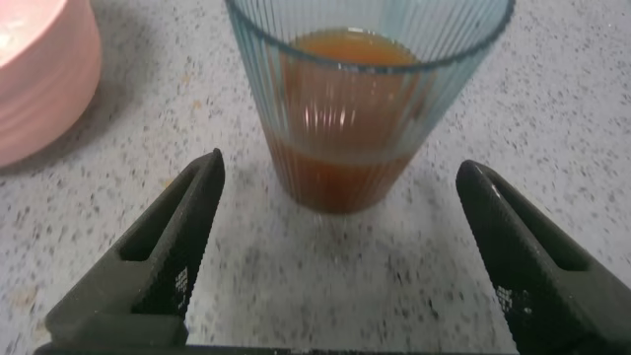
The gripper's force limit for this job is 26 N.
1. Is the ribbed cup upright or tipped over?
The ribbed cup is upright.
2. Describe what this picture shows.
A ribbed, clear bluish cup holding a brownish-orange drink stands on a speckled surface between two dark gripper fingers, with part of a pink container at the upper left.
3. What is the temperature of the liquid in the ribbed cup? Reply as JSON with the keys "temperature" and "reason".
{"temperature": null, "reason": "The photo can't show how hot or cold the liquid is."}
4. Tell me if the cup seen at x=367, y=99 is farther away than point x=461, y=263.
nope
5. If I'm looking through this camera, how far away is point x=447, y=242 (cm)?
about 16.0cm
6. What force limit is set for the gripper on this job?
The gripper's force limit is 26 N.
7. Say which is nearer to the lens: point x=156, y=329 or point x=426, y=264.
point x=156, y=329
